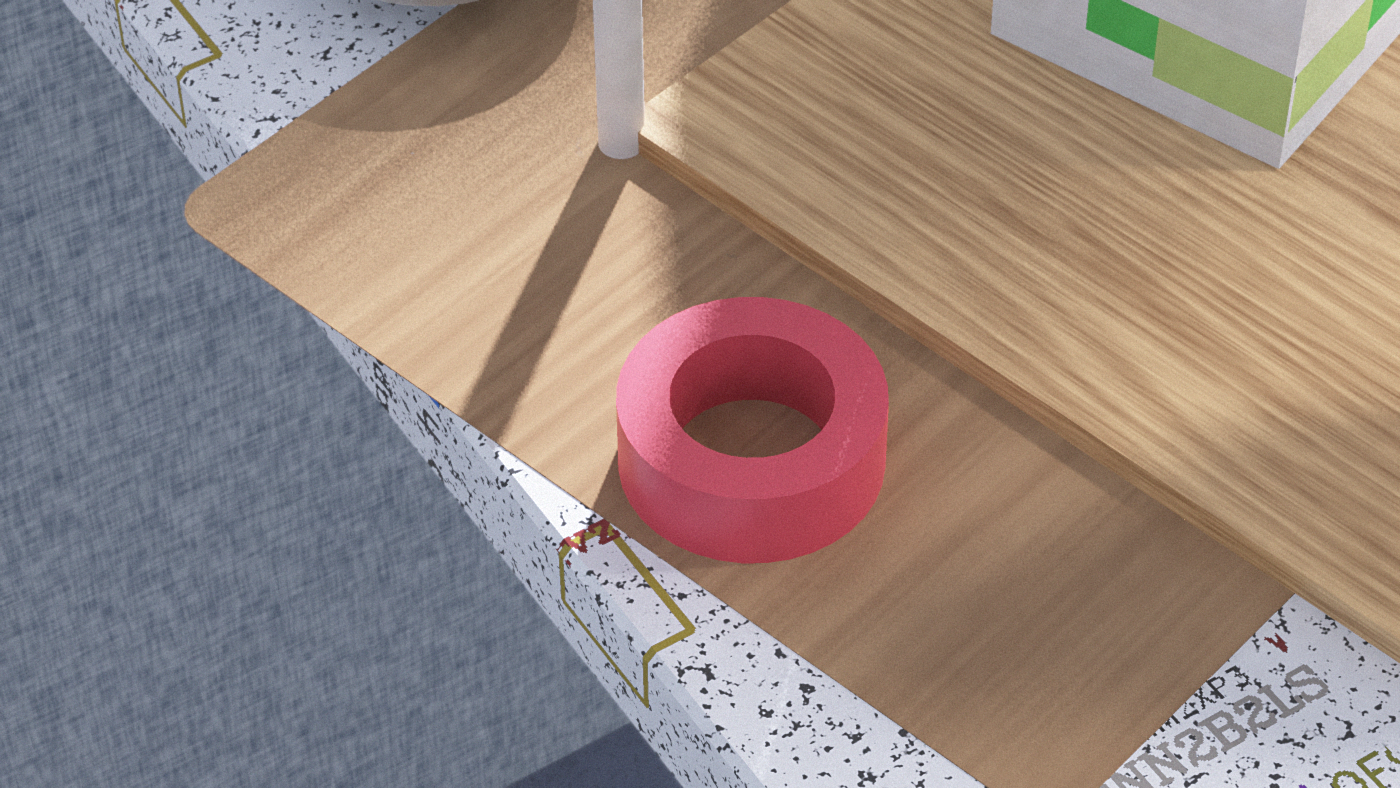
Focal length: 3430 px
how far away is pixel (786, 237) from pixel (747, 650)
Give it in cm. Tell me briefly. About 10.5 centimetres apart.
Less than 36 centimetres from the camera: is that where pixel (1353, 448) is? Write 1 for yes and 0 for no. 0
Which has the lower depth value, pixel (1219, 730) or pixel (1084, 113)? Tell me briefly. Closer: pixel (1219, 730)
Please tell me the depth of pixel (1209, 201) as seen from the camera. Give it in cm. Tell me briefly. Estimated at 71.3 centimetres.
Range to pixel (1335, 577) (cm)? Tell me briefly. I'd estimate 64.6 centimetres.
